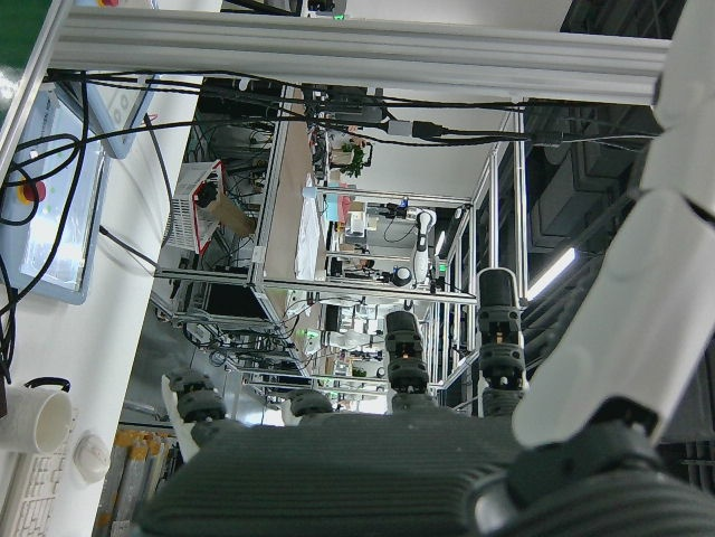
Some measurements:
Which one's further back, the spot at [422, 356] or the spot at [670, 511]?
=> The spot at [422, 356], it's more distant.
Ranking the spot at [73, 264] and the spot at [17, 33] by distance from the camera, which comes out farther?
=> The spot at [73, 264] is farther.
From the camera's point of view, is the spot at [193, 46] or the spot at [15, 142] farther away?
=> The farther one is the spot at [193, 46].
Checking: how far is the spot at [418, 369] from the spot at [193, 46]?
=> Straight line: 445 millimeters.
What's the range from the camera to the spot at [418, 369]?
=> Somewhere near 228 millimeters.
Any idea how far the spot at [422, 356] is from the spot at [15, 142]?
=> approx 292 millimeters
